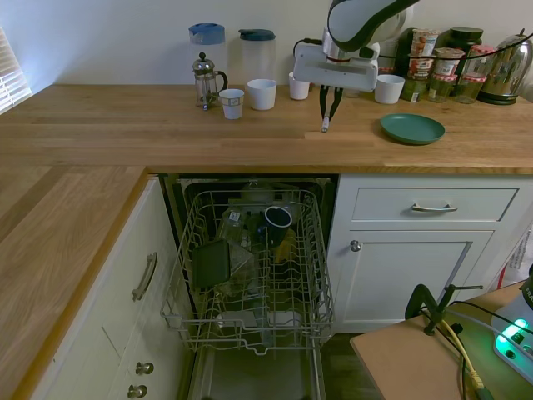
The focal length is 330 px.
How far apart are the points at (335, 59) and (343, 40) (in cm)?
15.6
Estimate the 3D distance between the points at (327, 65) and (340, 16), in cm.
19.7
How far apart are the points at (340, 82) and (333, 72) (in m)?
0.029
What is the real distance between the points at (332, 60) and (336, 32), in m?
0.157
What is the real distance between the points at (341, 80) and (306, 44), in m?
0.117
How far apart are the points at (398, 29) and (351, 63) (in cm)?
14.0
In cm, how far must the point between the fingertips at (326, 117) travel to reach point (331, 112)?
2.7
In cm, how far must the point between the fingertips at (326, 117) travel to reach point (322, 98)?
5.9
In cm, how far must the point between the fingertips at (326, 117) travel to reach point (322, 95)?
6.8
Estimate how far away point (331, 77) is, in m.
0.790
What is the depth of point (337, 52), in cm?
72.4
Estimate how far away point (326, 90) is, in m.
0.821
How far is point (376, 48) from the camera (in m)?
0.730
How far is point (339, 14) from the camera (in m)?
0.580
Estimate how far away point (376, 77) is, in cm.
76.1
